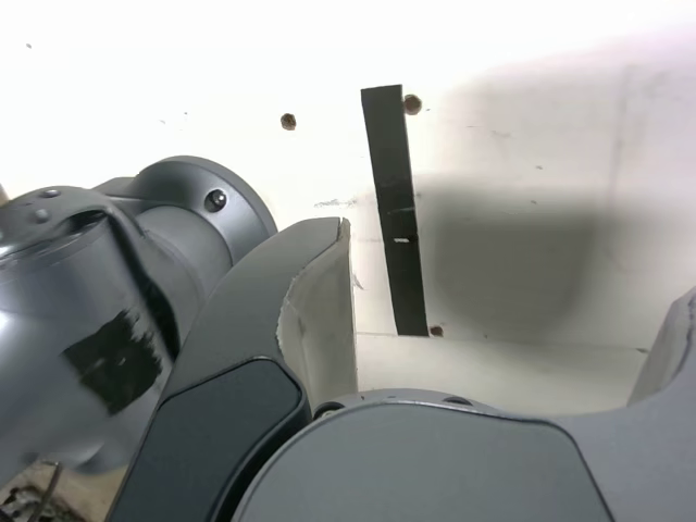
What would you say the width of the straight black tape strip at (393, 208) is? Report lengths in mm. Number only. 19
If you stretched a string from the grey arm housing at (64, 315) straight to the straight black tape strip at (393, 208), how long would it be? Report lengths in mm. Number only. 156
